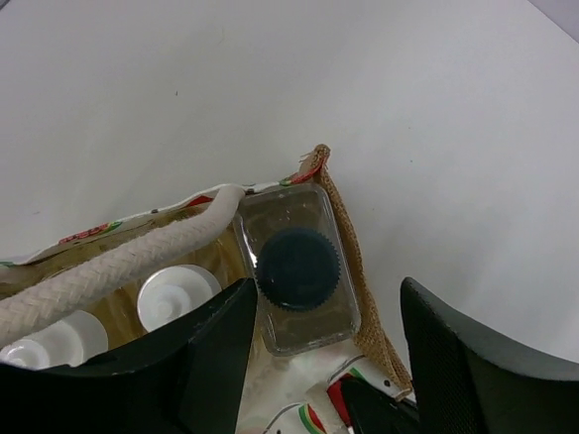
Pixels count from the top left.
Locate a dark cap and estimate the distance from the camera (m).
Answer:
(298, 269), 0.15 m
